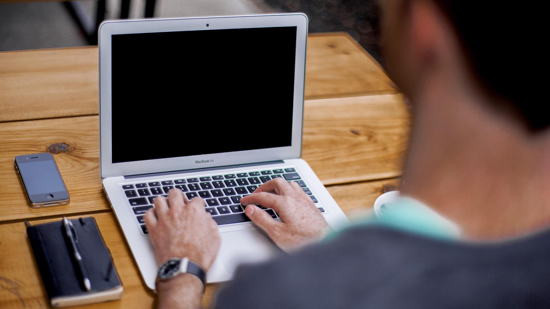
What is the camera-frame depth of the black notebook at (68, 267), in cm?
173.0
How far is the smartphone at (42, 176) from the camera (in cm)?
189.0
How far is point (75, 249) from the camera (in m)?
1.732
